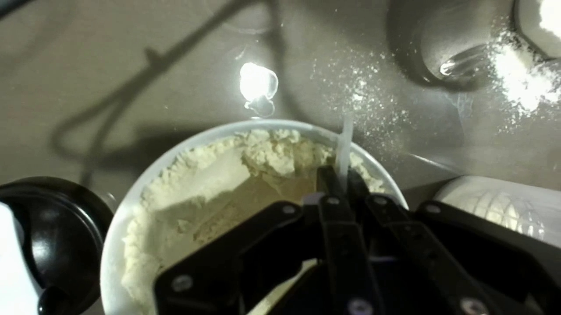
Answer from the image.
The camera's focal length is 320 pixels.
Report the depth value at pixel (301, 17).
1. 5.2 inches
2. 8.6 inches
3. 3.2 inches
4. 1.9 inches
2
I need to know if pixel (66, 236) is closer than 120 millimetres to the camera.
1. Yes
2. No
2
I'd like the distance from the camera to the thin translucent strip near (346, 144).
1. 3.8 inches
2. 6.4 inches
2
